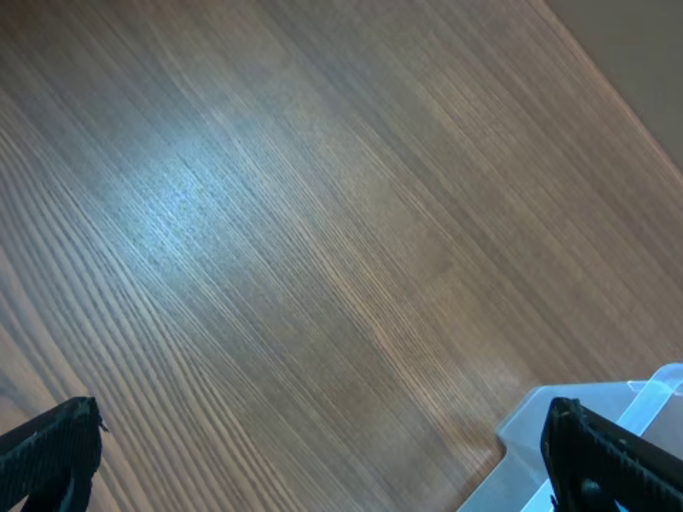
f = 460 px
Between the spot at pixel (355, 37) and the spot at pixel (57, 398), the one that lies farther from the camera is the spot at pixel (355, 37).
The spot at pixel (57, 398) and the spot at pixel (282, 489) are 17.5 centimetres apart.
The spot at pixel (4, 356) is at a depth of 31.5 centimetres.
The spot at pixel (266, 380) is at a depth of 35.4 centimetres.
Between the spot at pixel (170, 196) and the spot at pixel (266, 380), the distance is 16.4 centimetres.
The estimated distance from the spot at pixel (64, 165) to the spot at pixel (355, 37) is 27.9 centimetres.
The spot at pixel (282, 489) has a depth from the camera of 34.1 centimetres.
